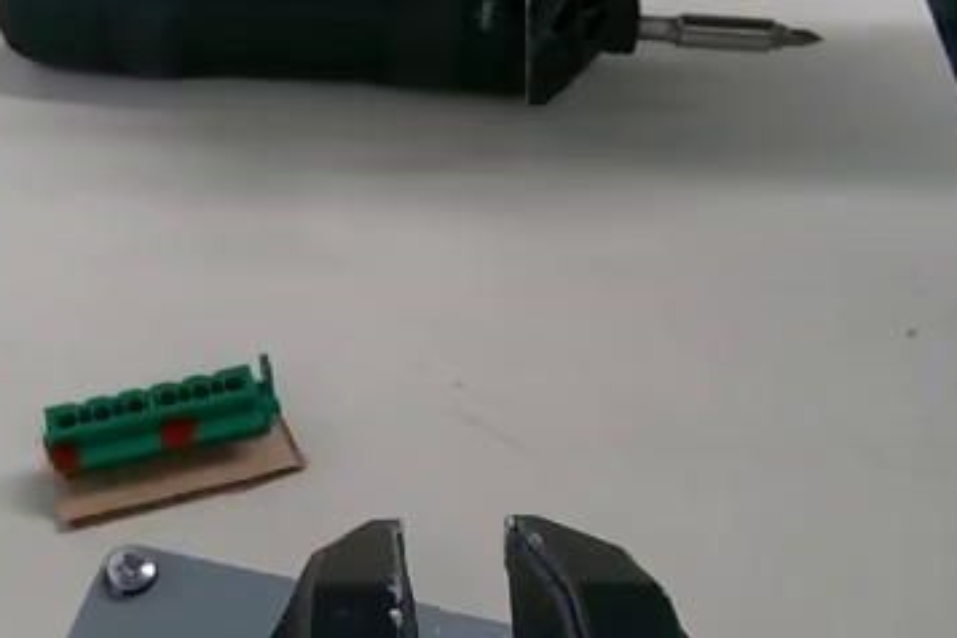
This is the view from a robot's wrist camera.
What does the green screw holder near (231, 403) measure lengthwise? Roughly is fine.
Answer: ~2 inches
